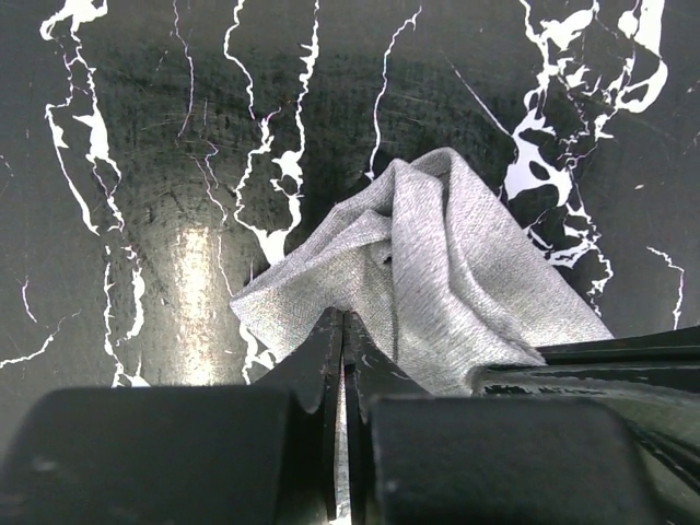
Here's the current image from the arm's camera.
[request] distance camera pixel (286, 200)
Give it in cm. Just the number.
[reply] 15.5
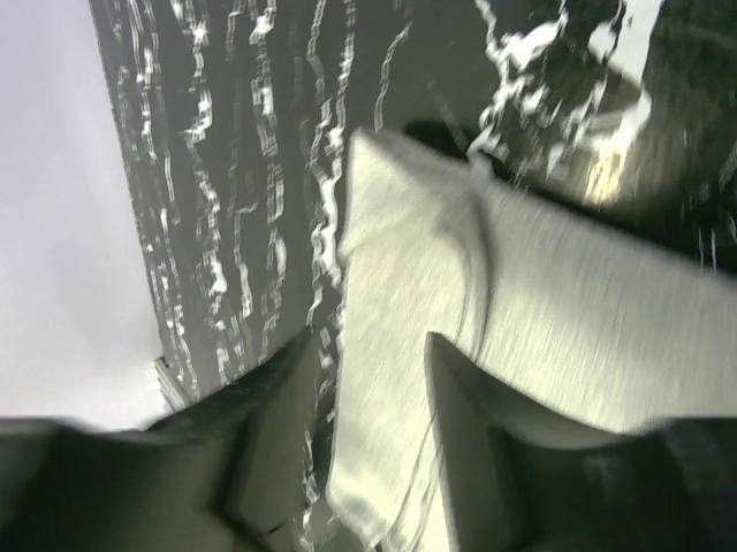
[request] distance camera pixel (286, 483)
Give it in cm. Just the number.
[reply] 9.3
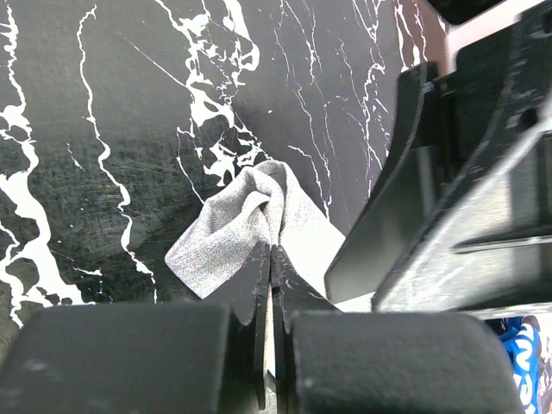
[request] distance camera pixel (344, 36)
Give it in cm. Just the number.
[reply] 27.9
